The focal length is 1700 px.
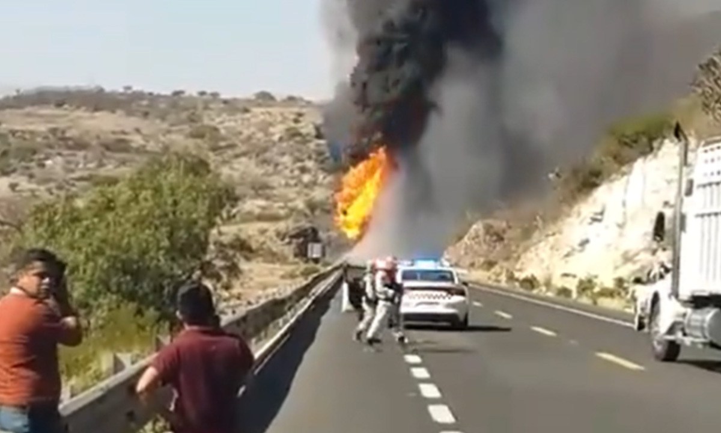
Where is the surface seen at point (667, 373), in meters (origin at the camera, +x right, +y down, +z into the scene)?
(4.65, 2.38, 25.75)

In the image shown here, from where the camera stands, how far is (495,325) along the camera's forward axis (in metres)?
41.5

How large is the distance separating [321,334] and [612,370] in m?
11.6

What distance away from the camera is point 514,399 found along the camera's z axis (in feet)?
68.3

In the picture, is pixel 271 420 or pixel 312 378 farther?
pixel 312 378

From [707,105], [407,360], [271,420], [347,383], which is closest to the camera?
[271,420]

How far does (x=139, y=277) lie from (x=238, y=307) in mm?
10783

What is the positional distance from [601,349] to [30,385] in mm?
22851

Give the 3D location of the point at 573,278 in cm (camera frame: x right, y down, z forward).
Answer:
(969, 283, 7744)

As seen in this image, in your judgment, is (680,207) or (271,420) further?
(680,207)

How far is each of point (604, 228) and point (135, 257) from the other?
1490 inches

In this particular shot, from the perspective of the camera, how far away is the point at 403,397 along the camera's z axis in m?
20.9

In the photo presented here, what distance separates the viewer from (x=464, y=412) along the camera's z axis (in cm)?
1905

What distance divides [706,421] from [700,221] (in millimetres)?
9345

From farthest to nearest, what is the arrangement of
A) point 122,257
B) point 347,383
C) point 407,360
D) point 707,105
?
point 707,105 > point 122,257 > point 407,360 > point 347,383

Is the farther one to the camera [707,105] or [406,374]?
[707,105]

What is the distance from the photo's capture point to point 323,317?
46.1 meters

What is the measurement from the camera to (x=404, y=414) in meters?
18.8

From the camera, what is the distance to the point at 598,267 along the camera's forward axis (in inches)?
2980

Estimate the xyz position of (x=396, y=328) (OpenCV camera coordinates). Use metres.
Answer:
(0.69, 2.12, 32.22)

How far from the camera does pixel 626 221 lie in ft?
245

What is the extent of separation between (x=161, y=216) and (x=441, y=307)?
12.9m

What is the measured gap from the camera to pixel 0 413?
31.8 ft
